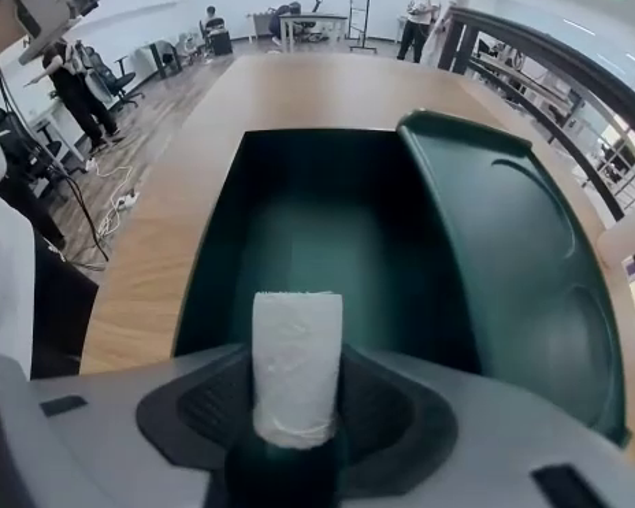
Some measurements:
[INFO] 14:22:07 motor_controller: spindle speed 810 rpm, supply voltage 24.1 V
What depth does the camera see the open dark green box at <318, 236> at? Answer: 17.4 cm
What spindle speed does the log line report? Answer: The log line reports a spindle speed of 810 rpm.
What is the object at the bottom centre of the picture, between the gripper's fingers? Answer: It is a white, roughly cylindrical object that looks like a small roll.
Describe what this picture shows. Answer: A gripper holds a white roll-like object near an open dark green box on a wooden table, with people and office furniture in the room behind.
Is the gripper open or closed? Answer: Closed around a white object.
